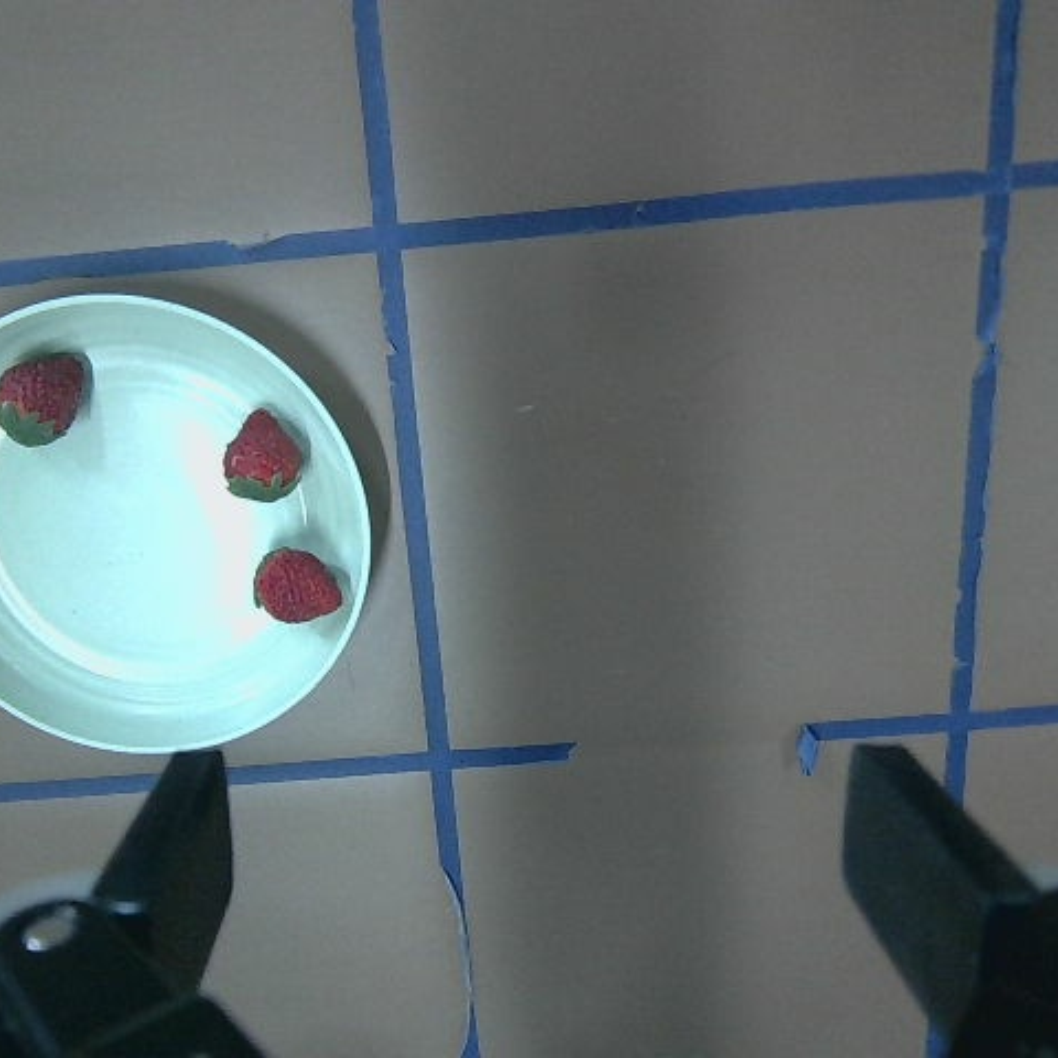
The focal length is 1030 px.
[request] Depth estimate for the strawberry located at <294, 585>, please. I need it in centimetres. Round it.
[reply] 42
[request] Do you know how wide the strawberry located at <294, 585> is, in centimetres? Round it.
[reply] 3
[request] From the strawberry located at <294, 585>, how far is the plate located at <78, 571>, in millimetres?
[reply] 102
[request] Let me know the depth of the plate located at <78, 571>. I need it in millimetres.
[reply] 446
